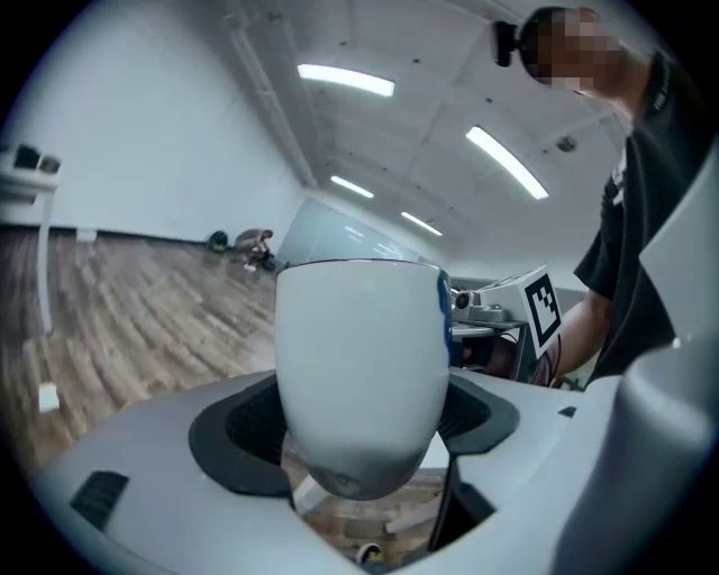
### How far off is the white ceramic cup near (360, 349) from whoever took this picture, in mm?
63

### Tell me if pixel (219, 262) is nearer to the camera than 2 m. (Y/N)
N.

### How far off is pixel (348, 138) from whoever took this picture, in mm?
3372

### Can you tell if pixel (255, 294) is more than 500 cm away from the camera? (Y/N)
N.

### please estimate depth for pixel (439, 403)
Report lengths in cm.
7.3

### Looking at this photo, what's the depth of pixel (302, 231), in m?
5.128

